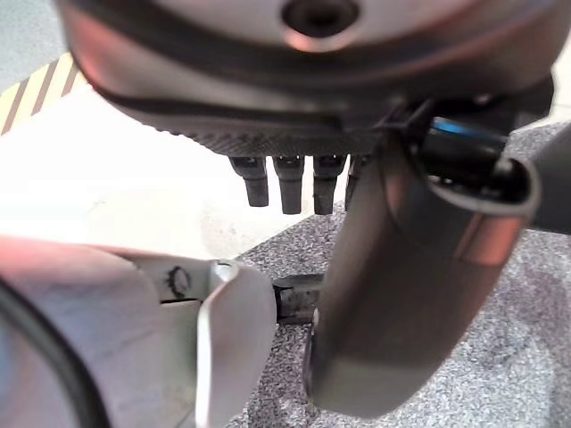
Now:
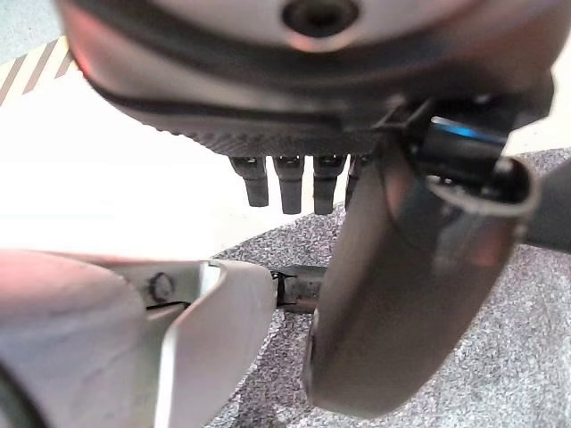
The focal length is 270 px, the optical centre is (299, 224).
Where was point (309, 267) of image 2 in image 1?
[304, 275]
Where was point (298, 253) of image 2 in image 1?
[292, 263]
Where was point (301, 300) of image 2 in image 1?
[299, 312]
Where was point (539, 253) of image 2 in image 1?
[537, 236]
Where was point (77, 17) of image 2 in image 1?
on the gripper
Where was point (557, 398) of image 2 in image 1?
out of view
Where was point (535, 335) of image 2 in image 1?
[543, 320]
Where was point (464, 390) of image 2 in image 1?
[476, 384]
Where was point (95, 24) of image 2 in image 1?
on the gripper
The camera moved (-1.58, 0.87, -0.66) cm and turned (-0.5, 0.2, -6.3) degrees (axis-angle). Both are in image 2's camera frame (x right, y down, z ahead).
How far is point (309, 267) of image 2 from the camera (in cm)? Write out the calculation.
Match in image 1: (304, 275)
Lens distortion: small
Without the rotation = (304, 275) rotated by (0.5, -0.2, 6.3) degrees = (298, 273)
Shift in x = 298 - 309 = -11 px
Pixels from centre = 298 - 299 = -1 px
Depth = (focal length × move right - pixels from centre × move ahead) / shift = (270 × (-1.58) - (-1) × (-0.66)) / (-11) = (-426.6 - 0.66) / (-11) = -427.26 / (-11) = 38.8 cm
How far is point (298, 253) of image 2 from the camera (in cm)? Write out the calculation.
Match in image 1: (292, 263)
Lens distortion: small
Without the rotation = (292, 263) rotated by (0.5, -0.2, 6.3) degrees = (287, 260)
Shift in x = 287 - 298 = -11 px
Pixels from centre = 287 - 299 = -12 px
Depth = (focal length × move right - pixels from centre × move ahead) / shift = (270 × (-1.58) - (-12) × (-0.66)) / (-11) = (-426.6 - 7.92) / (-11) = -434.52 / (-11) = 39.5 cm
